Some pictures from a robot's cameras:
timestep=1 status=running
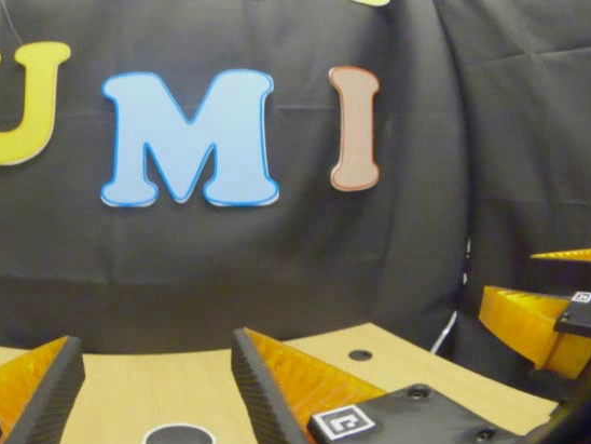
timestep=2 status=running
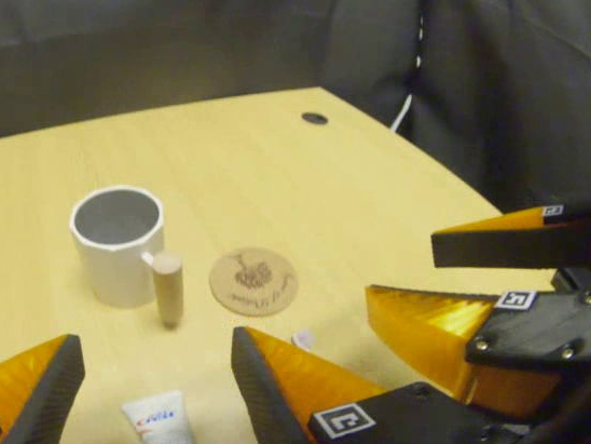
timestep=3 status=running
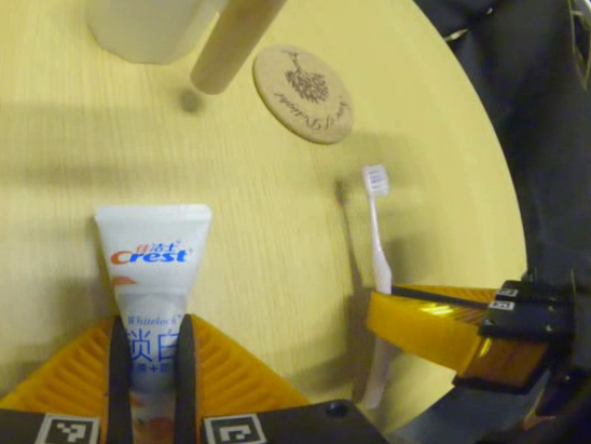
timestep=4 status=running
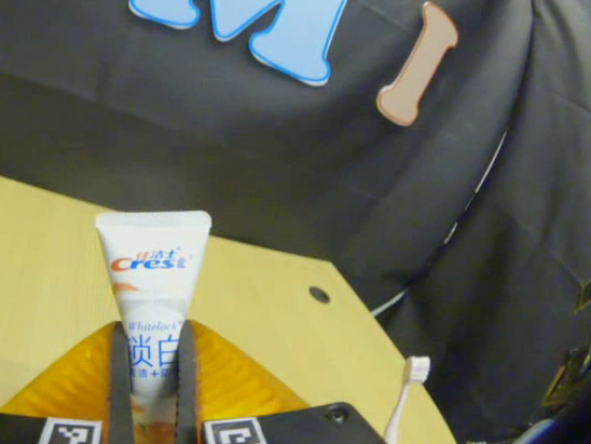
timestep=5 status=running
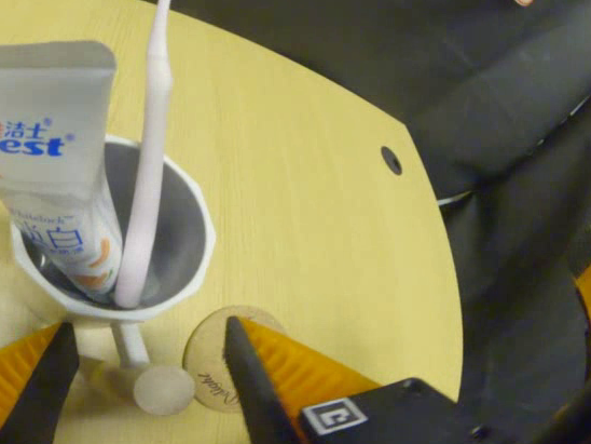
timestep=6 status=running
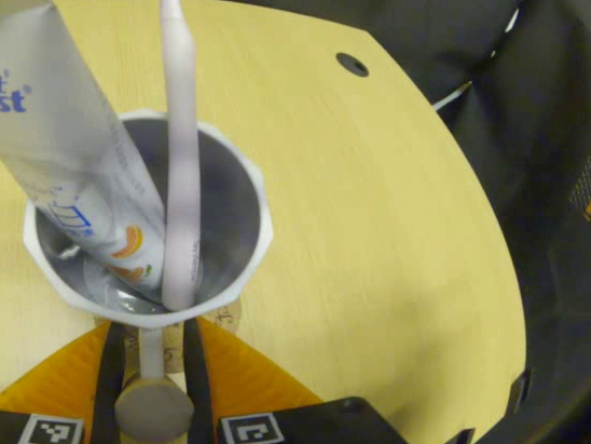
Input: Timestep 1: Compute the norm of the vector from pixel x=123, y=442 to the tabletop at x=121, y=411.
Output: about 82 mm
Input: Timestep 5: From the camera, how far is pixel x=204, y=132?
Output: about 316 mm
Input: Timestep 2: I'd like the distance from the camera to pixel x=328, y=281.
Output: about 373 mm
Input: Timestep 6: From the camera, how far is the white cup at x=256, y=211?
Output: about 119 mm
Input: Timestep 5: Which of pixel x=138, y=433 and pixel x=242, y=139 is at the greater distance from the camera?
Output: pixel x=242, y=139
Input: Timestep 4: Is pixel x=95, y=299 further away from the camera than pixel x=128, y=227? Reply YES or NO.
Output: YES
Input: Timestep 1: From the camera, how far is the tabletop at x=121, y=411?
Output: about 411 mm
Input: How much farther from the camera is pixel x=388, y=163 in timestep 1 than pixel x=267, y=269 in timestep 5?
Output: 467 mm
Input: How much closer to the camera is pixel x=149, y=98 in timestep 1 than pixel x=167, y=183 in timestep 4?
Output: 99 mm
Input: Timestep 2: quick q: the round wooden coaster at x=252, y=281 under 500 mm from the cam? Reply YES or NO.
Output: YES
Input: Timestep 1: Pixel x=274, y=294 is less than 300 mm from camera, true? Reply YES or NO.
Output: NO
